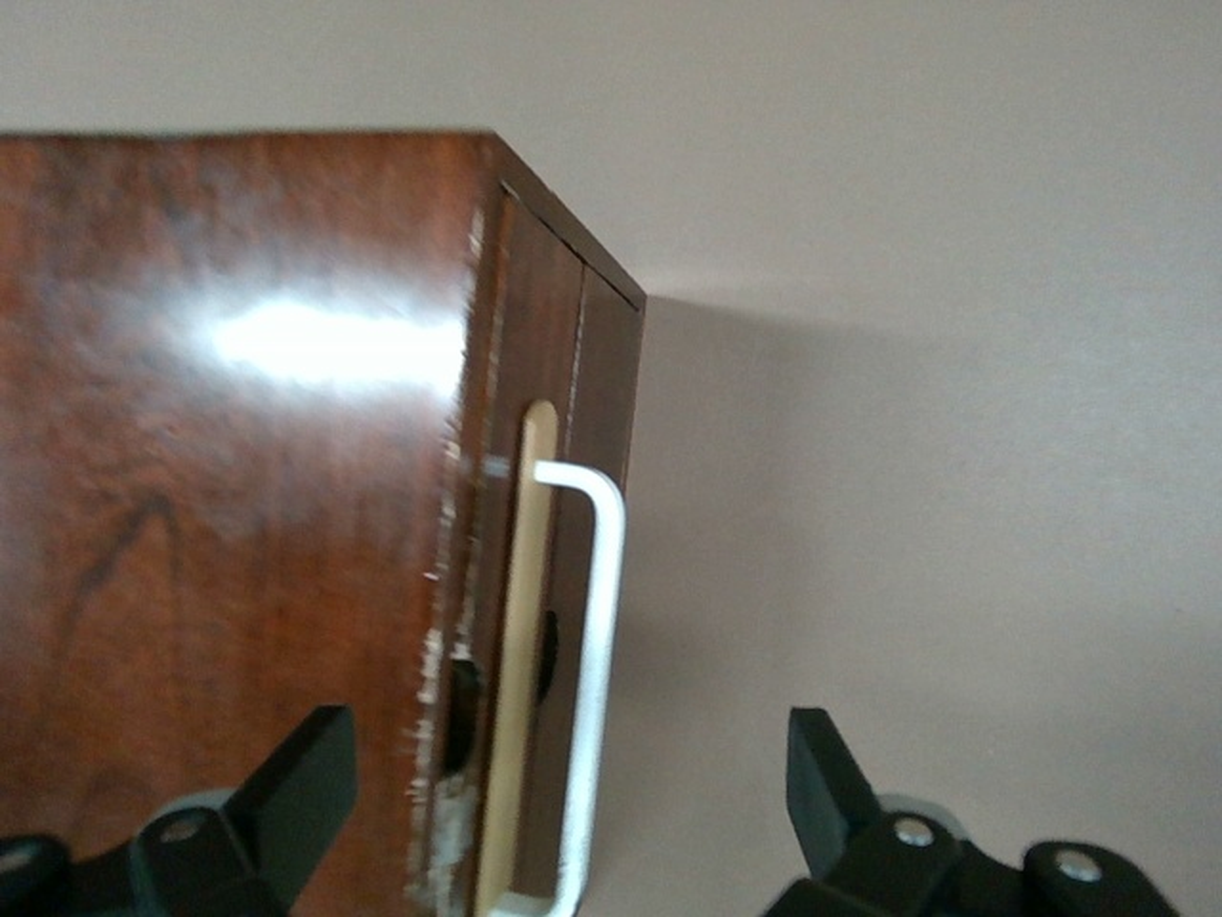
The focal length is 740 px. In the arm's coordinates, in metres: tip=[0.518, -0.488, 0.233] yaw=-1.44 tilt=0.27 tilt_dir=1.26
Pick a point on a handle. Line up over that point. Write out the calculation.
Handle: pixel (590, 667)
Where the gripper would land: (706, 591)
Offset right in the image: about -0.018 m
Offset up in the image: about -0.003 m
Image right, in the arm's axes = (cos(yaw), sin(yaw)) = (cos(-1.44), sin(-1.44)) = (0.130, -0.991)
Image up, in the arm's axes = (-sin(yaw), cos(yaw)) = (0.991, 0.130)
Move = offset right * image right + offset up * image up = -0.018 * (0.130, -0.991) + (-0.003) * (0.991, 0.130) = (-0.005, 0.017) m
New position = tip + move = (0.518, -0.488) + (-0.005, 0.017) = (0.513, -0.471) m
Distance to move = sqrt((-0.005)^2 + 0.017^2) = 0.018 m
Lined up to begin with (within 0.02 m)? 0.018 < 0.02, so yes
